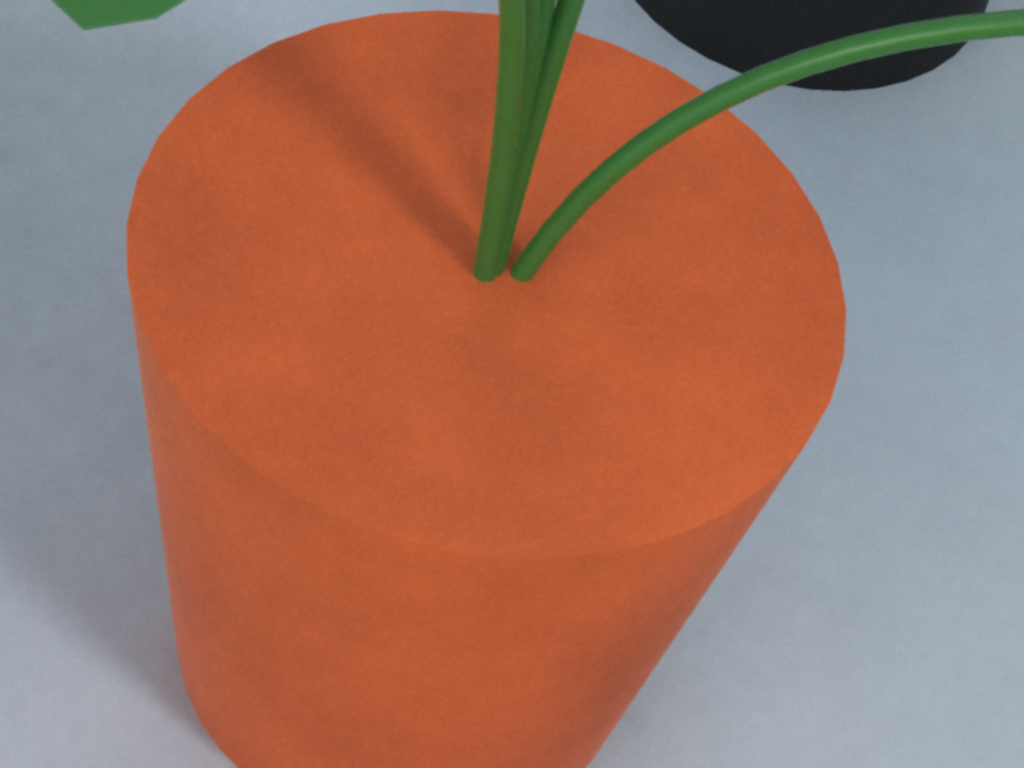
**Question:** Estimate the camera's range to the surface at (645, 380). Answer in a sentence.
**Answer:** The surface at (645, 380) sits about 0.565 m away.

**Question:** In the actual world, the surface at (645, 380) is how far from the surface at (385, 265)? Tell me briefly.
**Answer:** ~0.046 m

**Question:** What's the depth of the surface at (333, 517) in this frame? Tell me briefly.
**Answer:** Roughly 0.538 m.

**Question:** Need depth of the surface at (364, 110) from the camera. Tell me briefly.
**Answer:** Close to 0.593 m.

